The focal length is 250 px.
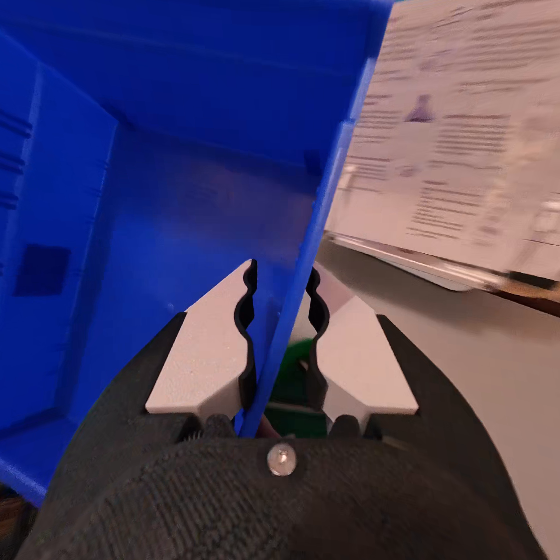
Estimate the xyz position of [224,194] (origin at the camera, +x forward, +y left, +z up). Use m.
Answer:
(0.193, 0.042, 0.065)

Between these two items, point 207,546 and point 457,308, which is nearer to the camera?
point 207,546

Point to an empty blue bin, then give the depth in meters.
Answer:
(145, 180), 0.208 meters

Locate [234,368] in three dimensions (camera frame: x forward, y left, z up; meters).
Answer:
(0.072, 0.013, -0.026)

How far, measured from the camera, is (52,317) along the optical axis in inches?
8.24

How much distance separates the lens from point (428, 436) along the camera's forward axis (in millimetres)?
56

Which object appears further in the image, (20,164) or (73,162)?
(73,162)

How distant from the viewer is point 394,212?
0.994 feet

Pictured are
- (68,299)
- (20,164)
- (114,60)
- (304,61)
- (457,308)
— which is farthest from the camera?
(457,308)

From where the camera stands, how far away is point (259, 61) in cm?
11.1

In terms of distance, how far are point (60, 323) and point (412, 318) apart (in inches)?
16.84

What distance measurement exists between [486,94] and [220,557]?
32.3 cm

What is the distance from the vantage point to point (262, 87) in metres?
0.125

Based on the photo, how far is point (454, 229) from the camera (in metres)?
0.276

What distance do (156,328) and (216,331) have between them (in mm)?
145

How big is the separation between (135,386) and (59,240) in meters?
0.198

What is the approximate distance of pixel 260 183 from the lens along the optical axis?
18.7 centimetres

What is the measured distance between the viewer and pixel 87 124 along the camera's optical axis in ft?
0.641
